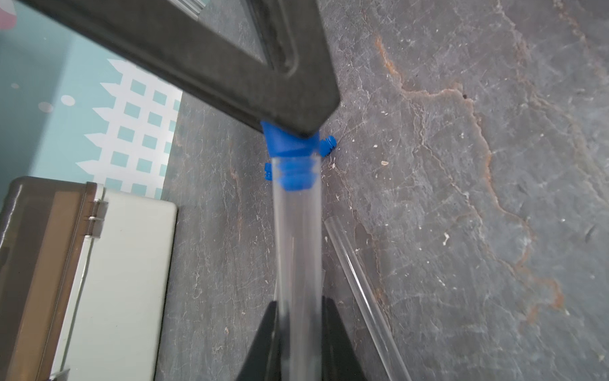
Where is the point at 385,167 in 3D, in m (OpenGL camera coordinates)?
(0.073, 0.020, -0.202)

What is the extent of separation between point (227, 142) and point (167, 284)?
0.900 feet

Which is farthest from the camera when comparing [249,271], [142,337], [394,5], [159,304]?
[159,304]

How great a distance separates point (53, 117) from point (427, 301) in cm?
69.3

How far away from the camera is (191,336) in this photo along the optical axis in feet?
1.11

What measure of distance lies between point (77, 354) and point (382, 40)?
533 mm

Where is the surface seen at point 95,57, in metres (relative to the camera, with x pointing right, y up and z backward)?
(-0.481, 0.286, -0.503)

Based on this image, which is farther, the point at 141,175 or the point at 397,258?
the point at 141,175

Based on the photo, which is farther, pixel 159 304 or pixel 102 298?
pixel 159 304

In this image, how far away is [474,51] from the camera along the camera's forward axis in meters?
0.18

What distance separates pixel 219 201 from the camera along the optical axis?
365mm

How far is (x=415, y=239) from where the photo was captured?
177 millimetres

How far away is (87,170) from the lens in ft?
1.57

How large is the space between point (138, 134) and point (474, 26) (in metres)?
0.67

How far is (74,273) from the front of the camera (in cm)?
31.6

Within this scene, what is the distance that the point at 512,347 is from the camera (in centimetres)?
13.5

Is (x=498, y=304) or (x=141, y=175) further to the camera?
(x=141, y=175)

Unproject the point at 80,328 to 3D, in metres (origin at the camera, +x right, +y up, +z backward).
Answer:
(-0.313, -0.179, -0.313)

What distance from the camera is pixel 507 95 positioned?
15.8 centimetres

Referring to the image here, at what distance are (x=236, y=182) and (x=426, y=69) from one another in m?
0.27

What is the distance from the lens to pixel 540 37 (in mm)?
153

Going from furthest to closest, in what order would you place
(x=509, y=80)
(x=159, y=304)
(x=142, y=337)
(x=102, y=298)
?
(x=159, y=304)
(x=142, y=337)
(x=102, y=298)
(x=509, y=80)

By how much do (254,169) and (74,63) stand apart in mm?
508
